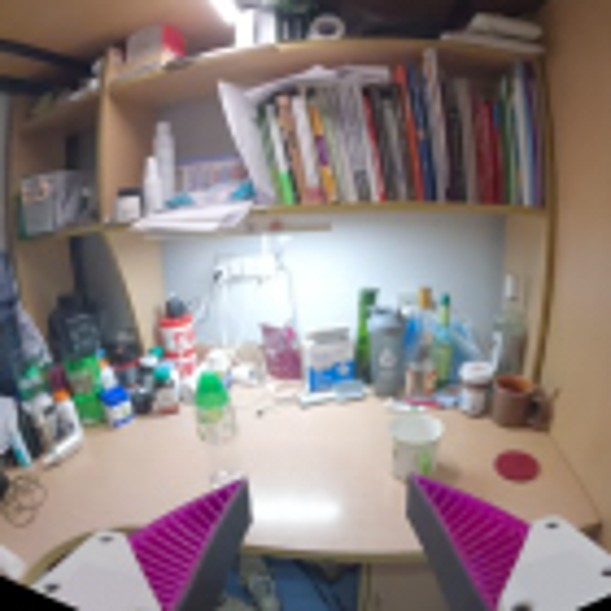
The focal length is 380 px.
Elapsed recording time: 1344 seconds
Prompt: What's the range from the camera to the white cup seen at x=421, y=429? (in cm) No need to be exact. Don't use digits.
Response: Sixty-five centimetres.

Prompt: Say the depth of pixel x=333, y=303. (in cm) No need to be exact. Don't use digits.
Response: One hundred sixteen centimetres.

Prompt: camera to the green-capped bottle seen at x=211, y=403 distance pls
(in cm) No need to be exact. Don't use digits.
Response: Fifty-three centimetres.

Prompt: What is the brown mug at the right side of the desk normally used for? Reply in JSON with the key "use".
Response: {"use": "holding drinks"}

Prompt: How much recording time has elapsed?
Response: The elapsed recording time is 1344 seconds.

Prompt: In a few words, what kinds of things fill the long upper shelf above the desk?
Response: Books, papers, white bottles

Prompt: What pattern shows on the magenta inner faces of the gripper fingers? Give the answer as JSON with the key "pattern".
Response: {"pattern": "parallel ridges"}

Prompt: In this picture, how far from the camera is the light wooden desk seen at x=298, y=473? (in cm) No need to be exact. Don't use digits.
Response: Sixty-five centimetres.

